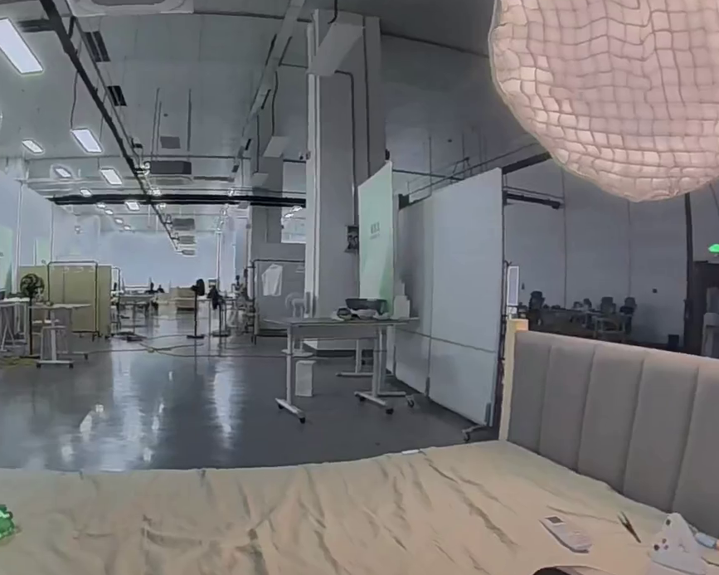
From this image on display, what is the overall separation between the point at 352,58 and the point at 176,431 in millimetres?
5922

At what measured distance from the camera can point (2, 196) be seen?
595.9 cm

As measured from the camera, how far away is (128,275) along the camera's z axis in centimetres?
690.6

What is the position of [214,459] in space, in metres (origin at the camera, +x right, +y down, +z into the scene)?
(-0.810, 0.984, 2.486)

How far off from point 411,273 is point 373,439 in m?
1.937

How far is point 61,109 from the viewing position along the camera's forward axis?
646.6cm

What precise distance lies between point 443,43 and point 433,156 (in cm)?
199.6

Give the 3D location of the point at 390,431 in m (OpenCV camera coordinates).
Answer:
(0.232, 0.980, 3.161)

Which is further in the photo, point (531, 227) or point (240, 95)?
point (531, 227)

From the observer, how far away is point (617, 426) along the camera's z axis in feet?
3.442

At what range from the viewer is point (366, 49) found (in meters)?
6.738

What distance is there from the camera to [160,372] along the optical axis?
4784 mm

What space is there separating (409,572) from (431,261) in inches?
138.32

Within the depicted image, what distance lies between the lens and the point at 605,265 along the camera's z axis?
28.318 ft

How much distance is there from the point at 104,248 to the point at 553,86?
7212mm

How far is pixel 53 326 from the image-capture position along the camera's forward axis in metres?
4.865

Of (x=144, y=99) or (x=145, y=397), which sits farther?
(x=144, y=99)

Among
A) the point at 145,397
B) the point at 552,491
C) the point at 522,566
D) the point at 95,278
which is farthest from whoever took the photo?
the point at 95,278

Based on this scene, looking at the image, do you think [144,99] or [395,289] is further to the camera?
[144,99]

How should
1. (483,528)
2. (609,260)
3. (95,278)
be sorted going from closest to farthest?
(483,528) → (95,278) → (609,260)

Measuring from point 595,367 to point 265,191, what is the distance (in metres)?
7.236

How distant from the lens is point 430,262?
414.5 centimetres

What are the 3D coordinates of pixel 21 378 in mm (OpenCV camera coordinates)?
(-3505, 914, 4005)
